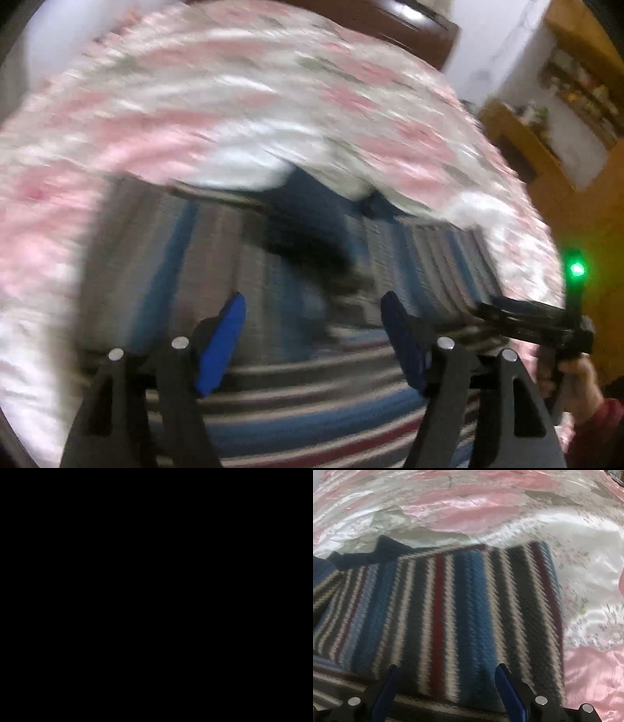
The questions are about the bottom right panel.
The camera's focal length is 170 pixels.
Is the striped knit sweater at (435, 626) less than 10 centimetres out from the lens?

Nope

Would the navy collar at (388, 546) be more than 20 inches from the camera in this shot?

Nope

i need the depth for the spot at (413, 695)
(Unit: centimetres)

12.6 centimetres, roughly.

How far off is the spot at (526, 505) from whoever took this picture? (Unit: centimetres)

Roughly 26.3 centimetres.

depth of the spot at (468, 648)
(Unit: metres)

It's about 0.142 metres away.

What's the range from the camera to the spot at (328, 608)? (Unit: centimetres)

Approximately 18.5 centimetres.

